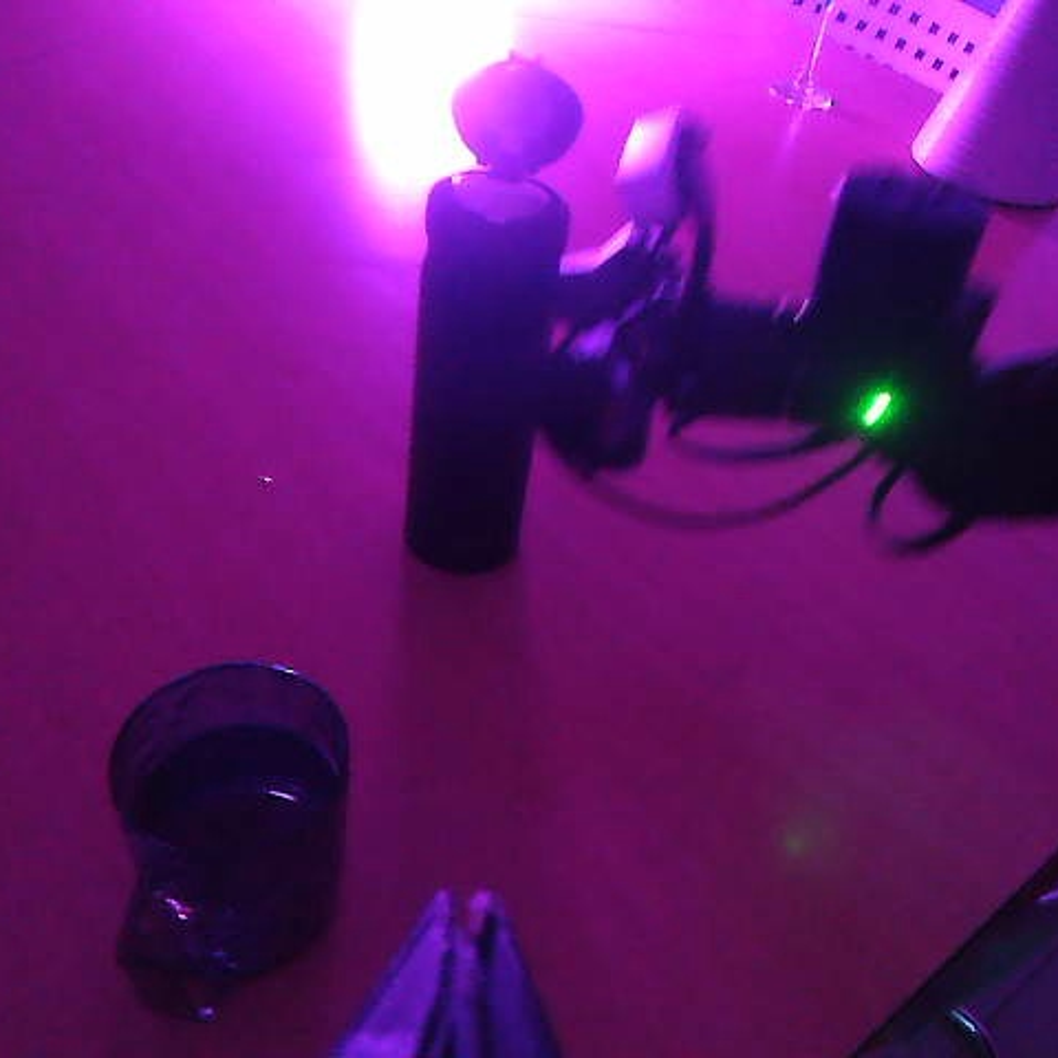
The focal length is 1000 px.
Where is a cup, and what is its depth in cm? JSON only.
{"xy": [234, 805], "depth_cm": 40.4}
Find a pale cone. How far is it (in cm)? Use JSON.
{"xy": [1015, 100], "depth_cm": 99.4}
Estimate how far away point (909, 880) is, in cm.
45.3
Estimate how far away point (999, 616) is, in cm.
59.1
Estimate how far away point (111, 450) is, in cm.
58.5
